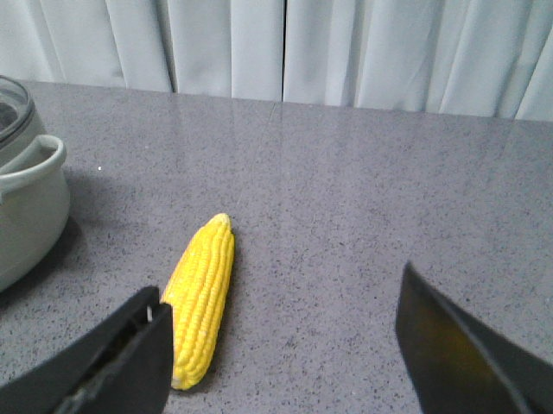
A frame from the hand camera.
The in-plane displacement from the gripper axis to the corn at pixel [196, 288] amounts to 6.5 cm to the left and 11.2 cm down.
